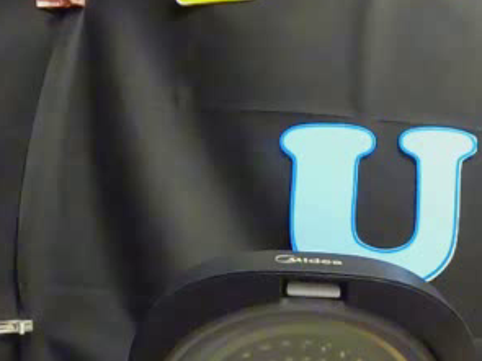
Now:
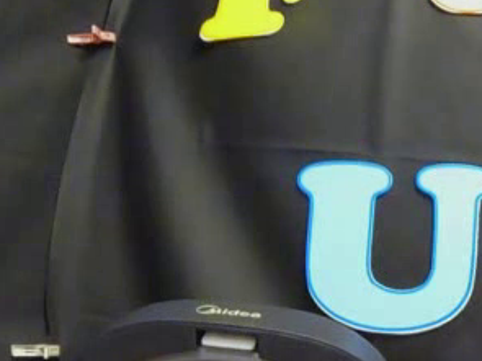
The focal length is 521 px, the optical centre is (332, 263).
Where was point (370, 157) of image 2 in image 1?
[353, 120]
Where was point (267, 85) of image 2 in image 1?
[246, 49]
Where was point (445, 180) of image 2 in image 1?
[427, 142]
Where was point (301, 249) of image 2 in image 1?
[285, 210]
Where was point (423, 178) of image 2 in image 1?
[406, 141]
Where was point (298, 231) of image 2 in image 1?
[281, 192]
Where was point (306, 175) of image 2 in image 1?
[289, 137]
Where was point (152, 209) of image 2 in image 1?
[128, 175]
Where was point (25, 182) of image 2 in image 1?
out of view
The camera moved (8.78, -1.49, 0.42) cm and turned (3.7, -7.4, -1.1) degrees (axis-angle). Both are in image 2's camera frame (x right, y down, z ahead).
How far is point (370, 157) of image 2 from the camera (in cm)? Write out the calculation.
Match in image 1: (353, 120)
Lens distortion: too large to triangulate
Depth by eye ≈ 87.1 cm
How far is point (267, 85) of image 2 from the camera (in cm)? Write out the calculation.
Match in image 1: (246, 49)
Lens distortion: too large to triangulate
Depth by eye ≈ 92.7 cm
